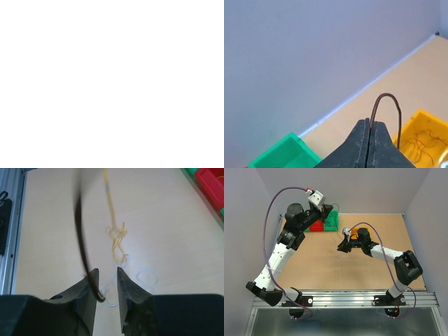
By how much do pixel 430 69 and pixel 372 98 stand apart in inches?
8.43

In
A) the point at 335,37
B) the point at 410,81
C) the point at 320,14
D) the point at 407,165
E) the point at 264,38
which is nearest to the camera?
the point at 407,165

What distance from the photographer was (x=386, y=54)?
0.83 m

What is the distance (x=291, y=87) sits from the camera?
2.204 feet

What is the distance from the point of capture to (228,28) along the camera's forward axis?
1.718 feet

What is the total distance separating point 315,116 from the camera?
771 millimetres

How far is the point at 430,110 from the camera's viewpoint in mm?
719

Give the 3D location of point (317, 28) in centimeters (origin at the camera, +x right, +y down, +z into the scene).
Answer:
(-3.9, -12.3, 63.9)

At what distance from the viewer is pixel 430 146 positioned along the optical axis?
62.9cm

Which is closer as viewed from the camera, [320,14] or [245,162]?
[320,14]

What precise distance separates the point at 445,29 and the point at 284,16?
614 mm

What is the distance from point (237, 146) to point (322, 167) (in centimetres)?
62.6

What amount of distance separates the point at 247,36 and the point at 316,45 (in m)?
0.16

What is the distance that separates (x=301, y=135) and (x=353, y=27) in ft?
1.05

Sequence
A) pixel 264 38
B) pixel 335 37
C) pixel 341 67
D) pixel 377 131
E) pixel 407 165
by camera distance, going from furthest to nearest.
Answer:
pixel 341 67 → pixel 335 37 → pixel 264 38 → pixel 377 131 → pixel 407 165

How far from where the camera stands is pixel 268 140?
710 mm

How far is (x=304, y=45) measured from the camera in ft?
2.09

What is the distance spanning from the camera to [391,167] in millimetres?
81

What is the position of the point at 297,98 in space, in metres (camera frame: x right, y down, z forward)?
(-0.093, 0.038, 0.701)

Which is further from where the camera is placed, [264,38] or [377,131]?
[264,38]

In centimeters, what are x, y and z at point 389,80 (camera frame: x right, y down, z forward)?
(16.6, -1.2, 83.8)

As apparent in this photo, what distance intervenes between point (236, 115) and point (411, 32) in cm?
56.3

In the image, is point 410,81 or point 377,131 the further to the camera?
point 410,81
